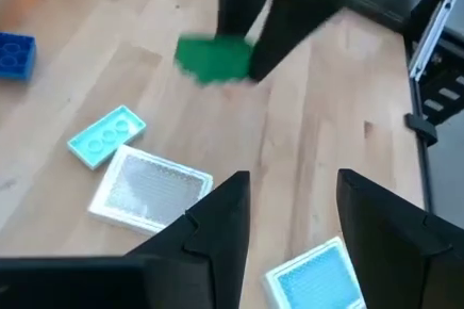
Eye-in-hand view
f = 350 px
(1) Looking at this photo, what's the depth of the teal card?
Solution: I'd say 319 millimeters.
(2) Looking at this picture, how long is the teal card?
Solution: 67 millimeters end to end.
